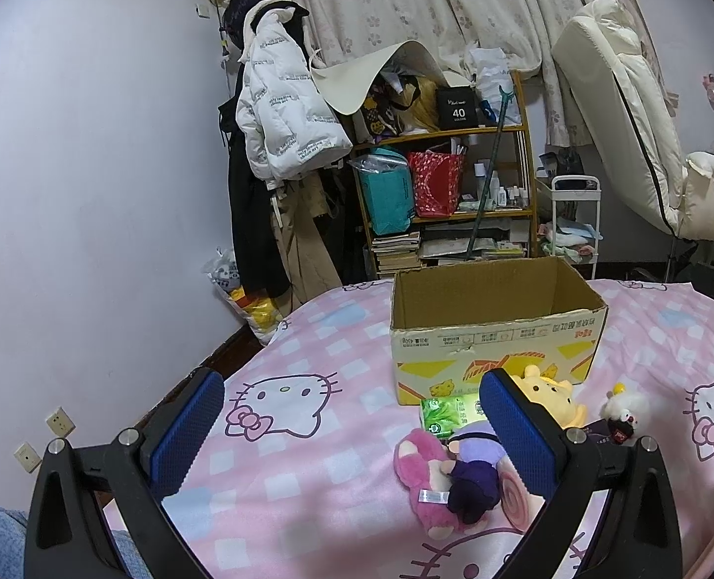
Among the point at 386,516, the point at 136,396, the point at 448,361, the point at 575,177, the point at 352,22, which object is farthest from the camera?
the point at 352,22

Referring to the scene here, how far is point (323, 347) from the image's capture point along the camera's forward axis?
0.493 metres

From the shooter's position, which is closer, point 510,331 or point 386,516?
point 386,516

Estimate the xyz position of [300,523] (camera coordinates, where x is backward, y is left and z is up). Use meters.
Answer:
(-0.220, 0.052, -0.220)

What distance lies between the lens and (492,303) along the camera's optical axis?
1.336ft

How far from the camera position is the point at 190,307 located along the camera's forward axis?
1.093 m

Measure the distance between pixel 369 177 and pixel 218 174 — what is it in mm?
676

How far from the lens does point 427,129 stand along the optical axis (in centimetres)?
103.8

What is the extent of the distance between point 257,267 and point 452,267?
0.887m

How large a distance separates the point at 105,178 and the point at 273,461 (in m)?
1.048

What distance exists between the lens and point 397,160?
1047mm

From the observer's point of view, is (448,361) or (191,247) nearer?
(448,361)

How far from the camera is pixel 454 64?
1.008m

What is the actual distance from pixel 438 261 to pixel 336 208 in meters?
0.492

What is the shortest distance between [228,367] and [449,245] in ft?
3.565

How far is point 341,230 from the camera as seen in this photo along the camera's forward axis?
130.6 centimetres

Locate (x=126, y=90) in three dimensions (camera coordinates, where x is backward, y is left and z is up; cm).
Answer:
(-70.5, 87.0, 74.9)

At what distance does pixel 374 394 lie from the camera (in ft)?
1.198

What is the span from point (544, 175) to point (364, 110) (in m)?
0.758

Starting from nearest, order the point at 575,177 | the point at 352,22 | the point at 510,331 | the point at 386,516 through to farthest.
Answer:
the point at 386,516 → the point at 510,331 → the point at 575,177 → the point at 352,22

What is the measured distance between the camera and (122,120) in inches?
28.82

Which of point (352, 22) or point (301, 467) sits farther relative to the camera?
point (352, 22)

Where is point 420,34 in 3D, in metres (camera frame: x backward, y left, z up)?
(-1.028, -0.306, 1.191)
